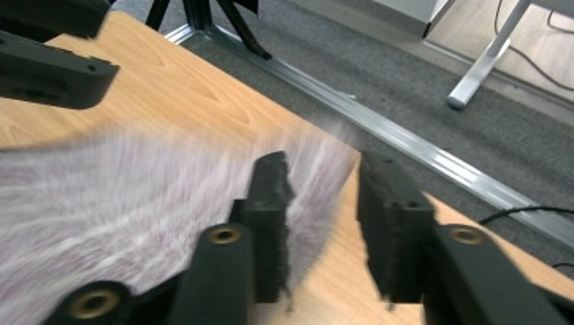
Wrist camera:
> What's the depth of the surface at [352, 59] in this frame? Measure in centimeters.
138.2
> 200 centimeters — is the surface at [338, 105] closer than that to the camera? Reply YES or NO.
YES
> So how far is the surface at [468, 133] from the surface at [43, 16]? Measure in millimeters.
1280
